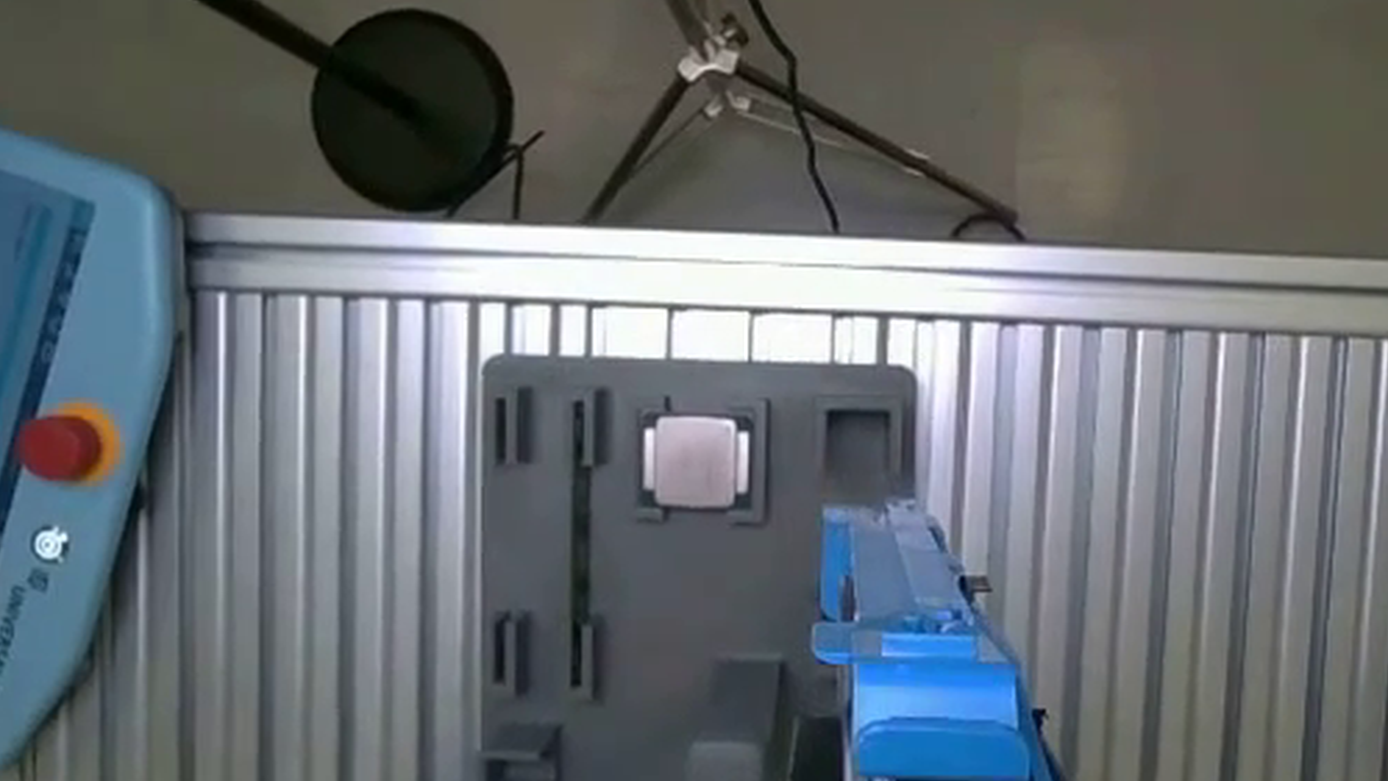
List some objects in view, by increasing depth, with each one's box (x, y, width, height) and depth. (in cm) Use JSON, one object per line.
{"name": "silver square chip", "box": [643, 414, 108, 97], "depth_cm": 50.7}
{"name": "black round base stand", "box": [312, 8, 211, 203], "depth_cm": 129.6}

